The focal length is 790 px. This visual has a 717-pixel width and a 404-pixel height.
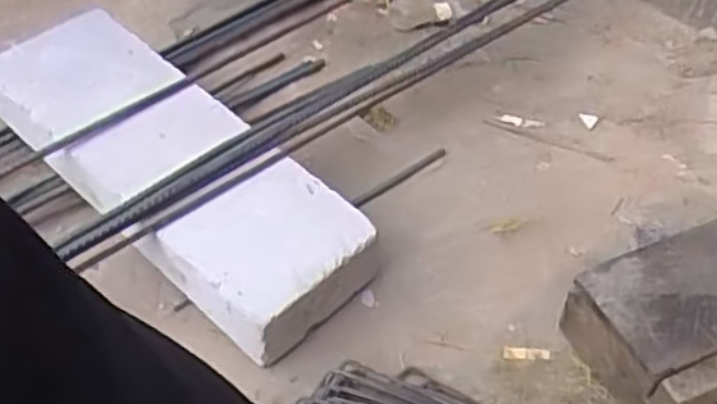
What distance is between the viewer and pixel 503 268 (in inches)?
43.29

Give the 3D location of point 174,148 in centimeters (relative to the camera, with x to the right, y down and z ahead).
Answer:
(-26.2, -7.8, 115.6)

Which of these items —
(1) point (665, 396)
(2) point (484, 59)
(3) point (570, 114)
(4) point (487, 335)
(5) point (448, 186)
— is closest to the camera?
(1) point (665, 396)

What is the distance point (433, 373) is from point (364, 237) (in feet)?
0.622

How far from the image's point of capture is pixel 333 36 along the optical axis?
5.162 feet

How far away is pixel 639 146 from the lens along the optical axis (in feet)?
4.137

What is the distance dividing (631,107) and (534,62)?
8.78 inches

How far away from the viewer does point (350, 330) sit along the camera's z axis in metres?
1.054

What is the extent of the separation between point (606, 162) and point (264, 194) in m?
0.551

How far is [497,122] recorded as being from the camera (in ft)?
4.351

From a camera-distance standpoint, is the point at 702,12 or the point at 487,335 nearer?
the point at 487,335

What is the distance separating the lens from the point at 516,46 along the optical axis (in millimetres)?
1479

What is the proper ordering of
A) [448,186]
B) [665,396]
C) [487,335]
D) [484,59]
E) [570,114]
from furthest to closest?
1. [484,59]
2. [570,114]
3. [448,186]
4. [487,335]
5. [665,396]

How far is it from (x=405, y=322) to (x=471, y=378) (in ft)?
0.390

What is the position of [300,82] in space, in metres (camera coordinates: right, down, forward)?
(-0.105, -0.217, 1.448)

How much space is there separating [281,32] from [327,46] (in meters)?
0.097

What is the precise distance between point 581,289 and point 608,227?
23.0cm

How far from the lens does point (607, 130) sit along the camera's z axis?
1298 millimetres

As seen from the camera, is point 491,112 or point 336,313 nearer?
point 336,313

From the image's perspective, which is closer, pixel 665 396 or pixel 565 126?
pixel 665 396

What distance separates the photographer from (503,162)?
4.137 feet

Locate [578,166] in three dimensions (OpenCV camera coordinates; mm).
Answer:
(352, -57, 1254)

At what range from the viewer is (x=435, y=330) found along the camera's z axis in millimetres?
1038
